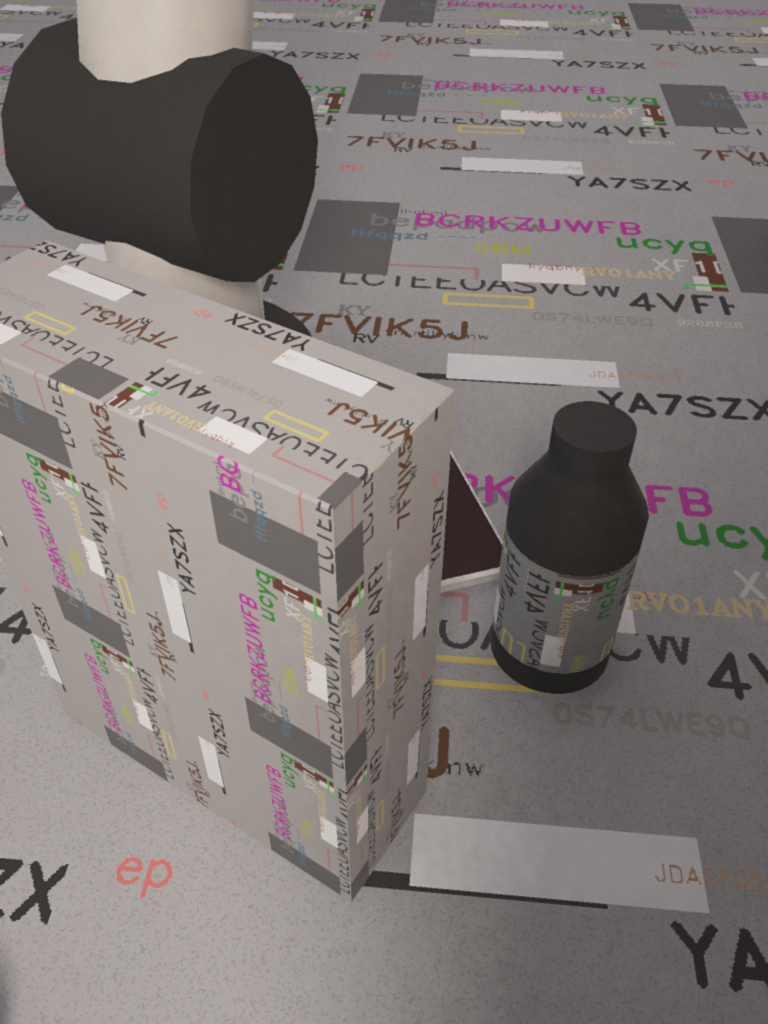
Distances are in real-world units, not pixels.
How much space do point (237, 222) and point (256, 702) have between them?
0.252 metres

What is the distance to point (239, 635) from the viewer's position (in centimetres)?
25.0

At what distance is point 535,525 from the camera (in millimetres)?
337

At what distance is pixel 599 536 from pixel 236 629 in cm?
14.7

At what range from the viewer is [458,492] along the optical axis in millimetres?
475

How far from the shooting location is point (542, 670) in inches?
15.04

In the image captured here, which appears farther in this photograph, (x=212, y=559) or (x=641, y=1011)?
(x=641, y=1011)

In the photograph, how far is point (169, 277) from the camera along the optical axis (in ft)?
1.483

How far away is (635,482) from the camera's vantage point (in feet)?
1.115

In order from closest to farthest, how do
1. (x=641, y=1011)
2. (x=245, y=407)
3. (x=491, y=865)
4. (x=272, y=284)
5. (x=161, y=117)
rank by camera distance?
(x=245, y=407) → (x=641, y=1011) → (x=491, y=865) → (x=161, y=117) → (x=272, y=284)

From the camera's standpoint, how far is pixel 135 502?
23.8 cm

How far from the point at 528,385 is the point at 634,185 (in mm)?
325

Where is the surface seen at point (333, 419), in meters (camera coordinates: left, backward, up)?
(0.012, -0.214, 0.022)

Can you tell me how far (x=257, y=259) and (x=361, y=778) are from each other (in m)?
0.277

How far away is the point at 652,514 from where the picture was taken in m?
0.475

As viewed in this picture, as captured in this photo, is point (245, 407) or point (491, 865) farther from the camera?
point (491, 865)

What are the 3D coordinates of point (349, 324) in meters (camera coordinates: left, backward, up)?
(0.024, -0.612, 0.128)

